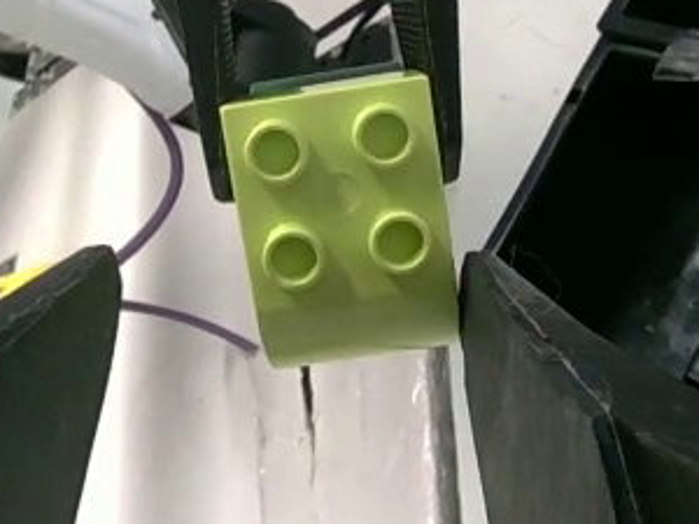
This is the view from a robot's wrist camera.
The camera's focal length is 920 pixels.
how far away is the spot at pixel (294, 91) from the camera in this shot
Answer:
0.140 m
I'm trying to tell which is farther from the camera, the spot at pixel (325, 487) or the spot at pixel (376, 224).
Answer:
The spot at pixel (325, 487)
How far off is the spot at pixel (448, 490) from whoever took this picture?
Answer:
0.485 m
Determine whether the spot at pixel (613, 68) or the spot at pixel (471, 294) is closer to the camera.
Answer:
The spot at pixel (471, 294)
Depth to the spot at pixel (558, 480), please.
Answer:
0.088 m
